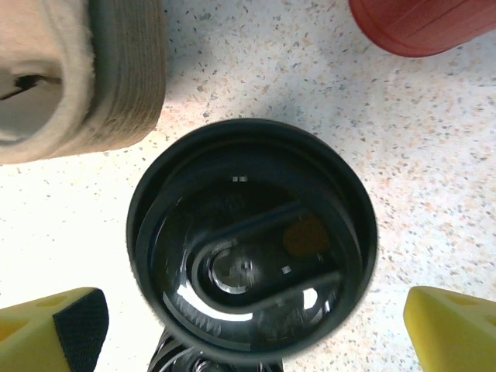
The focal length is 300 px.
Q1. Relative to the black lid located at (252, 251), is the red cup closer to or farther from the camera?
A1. farther

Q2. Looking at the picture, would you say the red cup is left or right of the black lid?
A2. right

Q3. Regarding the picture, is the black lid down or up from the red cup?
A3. down

